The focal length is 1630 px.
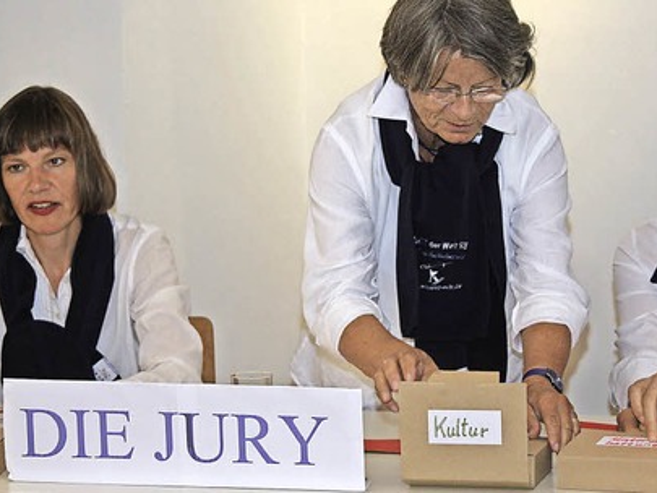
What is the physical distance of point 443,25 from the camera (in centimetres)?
262

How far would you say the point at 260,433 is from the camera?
2355 millimetres

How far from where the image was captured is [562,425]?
2456mm

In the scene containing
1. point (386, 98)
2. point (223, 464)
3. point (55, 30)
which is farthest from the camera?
point (55, 30)

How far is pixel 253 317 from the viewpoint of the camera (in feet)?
14.9

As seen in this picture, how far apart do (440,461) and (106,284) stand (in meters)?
1.12

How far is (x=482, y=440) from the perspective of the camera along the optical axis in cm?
231

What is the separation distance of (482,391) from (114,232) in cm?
122

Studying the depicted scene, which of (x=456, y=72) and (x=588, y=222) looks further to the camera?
(x=588, y=222)

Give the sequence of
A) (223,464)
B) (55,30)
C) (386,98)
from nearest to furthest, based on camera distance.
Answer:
(223,464) < (386,98) < (55,30)

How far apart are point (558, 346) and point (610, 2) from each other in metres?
1.53

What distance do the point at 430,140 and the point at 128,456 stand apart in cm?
87

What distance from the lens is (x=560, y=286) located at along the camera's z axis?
2848 millimetres

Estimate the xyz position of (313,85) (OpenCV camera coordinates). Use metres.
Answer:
(-0.04, -0.45, 4.54)

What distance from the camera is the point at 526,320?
2824 mm

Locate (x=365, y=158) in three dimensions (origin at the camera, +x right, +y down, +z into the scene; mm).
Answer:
(66, -157, 2888)

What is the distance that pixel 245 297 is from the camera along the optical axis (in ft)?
14.8

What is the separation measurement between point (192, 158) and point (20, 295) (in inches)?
42.2

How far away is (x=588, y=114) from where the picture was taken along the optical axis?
161 inches

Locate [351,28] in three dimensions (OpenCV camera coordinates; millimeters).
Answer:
(62, -596, 4441)

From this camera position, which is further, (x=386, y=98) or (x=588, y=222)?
(x=588, y=222)

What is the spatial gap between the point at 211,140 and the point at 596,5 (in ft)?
3.50

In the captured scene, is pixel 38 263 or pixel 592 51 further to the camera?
pixel 592 51
